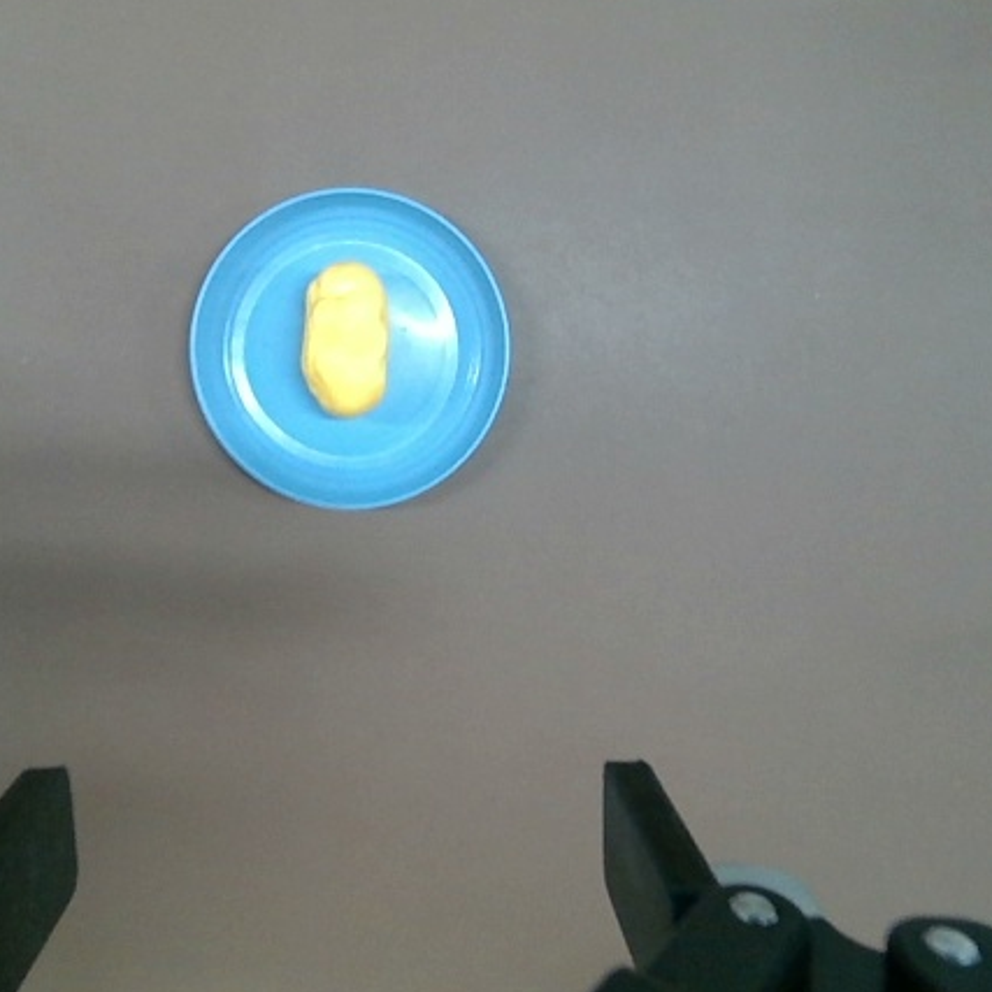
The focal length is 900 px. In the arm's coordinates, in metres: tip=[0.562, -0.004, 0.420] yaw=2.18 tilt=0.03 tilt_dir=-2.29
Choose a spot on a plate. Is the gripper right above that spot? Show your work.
Plate: pixel (379, 458)
Going straight down, the gripper lands at: (380, 492)
Gap right in the picture ≈ 0.000 m
Gap up in the picture ≈ 0.021 m
Picture right, in the arm's axes = (cos(yaw), sin(yaw)) = (cos(2.18), sin(2.18)) = (-0.572, 0.820)
Picture up, in the arm's axes = (-sin(yaw), cos(yaw)) = (-0.820, -0.572)
Move = gap right * picture right + gap up * picture up = 0.000 * (-0.572, 0.820) + 0.021 * (-0.820, -0.572) = (-0.017, -0.012) m
Goal = tip + move = (0.562, -0.004) + (-0.017, -0.012) = (0.545, -0.016) m
Distance to move = sqrt((-0.017)^2 + (-0.012)^2) = 0.021 m
Lined up (within 0.02 m)? 0.021 >= 0.02, so no
